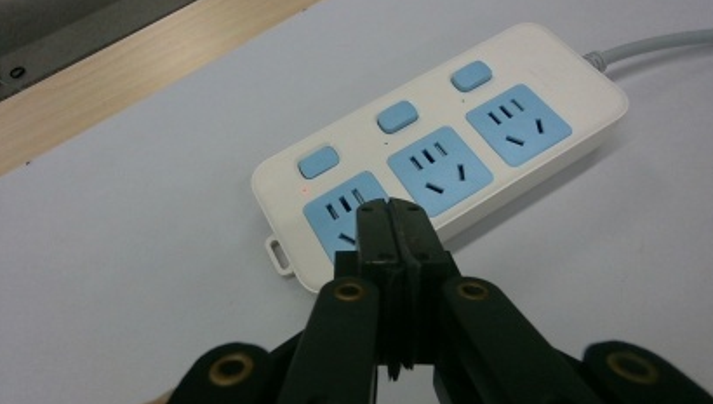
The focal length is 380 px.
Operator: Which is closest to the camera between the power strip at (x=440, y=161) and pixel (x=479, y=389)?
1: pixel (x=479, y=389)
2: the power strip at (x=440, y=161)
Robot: 1
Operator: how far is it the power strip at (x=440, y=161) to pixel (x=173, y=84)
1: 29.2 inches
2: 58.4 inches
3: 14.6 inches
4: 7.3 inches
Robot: 4
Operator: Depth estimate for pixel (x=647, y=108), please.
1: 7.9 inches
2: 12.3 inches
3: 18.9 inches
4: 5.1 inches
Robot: 1
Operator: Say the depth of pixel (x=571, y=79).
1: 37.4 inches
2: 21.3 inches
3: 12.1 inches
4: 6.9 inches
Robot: 4
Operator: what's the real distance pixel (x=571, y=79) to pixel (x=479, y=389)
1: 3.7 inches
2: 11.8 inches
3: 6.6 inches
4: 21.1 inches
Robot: 3
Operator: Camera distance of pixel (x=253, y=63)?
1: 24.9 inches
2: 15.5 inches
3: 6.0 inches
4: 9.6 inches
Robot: 4
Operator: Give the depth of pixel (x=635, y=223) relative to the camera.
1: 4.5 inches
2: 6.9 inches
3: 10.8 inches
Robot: 2
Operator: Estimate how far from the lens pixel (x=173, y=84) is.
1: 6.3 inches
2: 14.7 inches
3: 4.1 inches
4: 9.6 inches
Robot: 4
